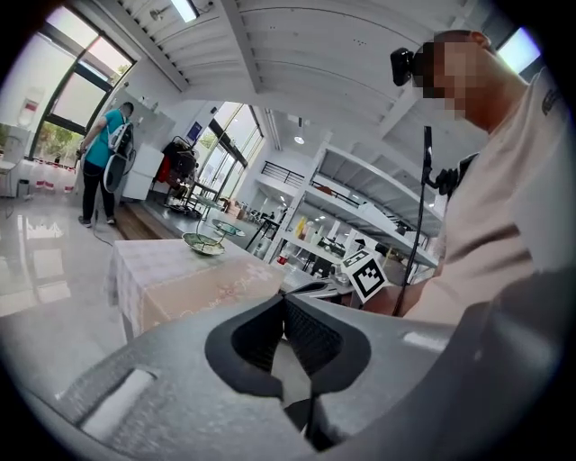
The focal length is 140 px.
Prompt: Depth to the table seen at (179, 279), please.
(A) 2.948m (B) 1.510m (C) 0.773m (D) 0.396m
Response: (D) 0.396m

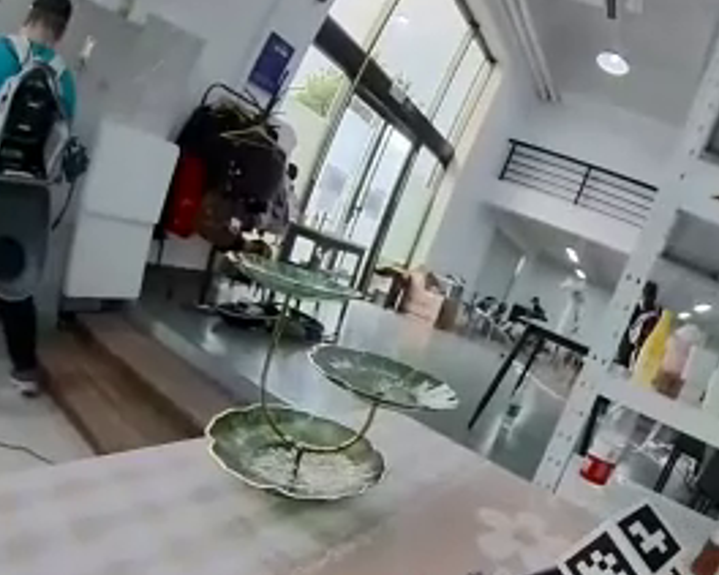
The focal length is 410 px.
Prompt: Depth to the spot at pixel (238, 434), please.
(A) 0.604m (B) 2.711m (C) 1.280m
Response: (A) 0.604m

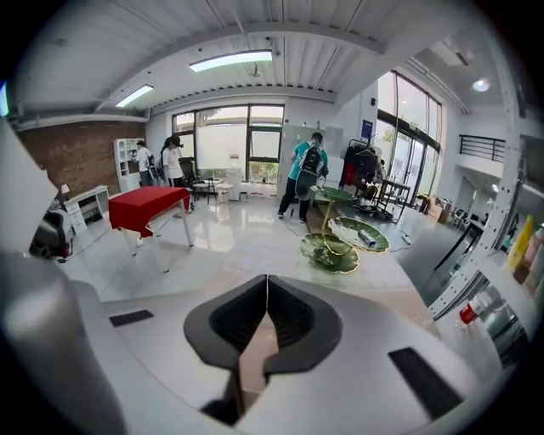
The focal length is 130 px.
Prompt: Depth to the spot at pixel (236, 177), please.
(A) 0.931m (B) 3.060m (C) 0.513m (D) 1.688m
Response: (B) 3.060m

